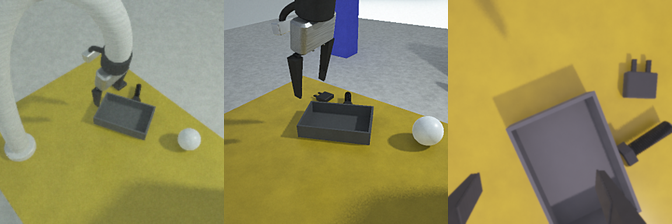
Prompt: Depth estimate for the plug located at column 640, row 82, please. Use cm. Leave out the unit.
Response: 23.8

Prompt: What's the straight distance from the tray located at column 570, row 159 over to the bolt located at column 643, row 143? Use cm. Leave out the unit.
Response: 10.5

Prompt: What's the range from the camera to the tray located at column 570, row 159? Use cm. Leave out the unit.
Response: 24.4

